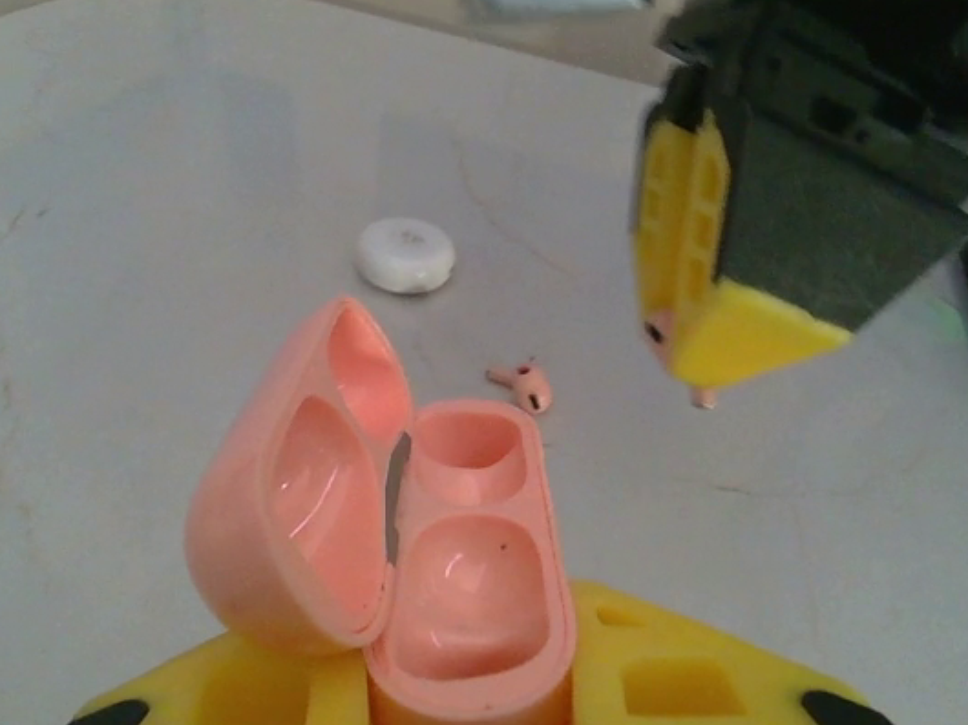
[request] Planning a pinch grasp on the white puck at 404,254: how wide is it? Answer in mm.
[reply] 49 mm
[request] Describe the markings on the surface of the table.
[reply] The pale tabletop has a few thin, brownish scratch-like lines and faint smudges.
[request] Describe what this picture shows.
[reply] Yellow gripper fingers hold an open, empty pink earbud case over a pale table with a pink earbud and a round white object on it, while another gripper at the right holds a second pink earbud.
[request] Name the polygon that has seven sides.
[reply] A polygon with seven sides is called a heptagon.
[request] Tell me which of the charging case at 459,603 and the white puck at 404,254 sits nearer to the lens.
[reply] The charging case
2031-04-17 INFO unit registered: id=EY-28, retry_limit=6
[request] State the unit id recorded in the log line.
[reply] EY-28
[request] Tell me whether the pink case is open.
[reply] Yes, it's open.
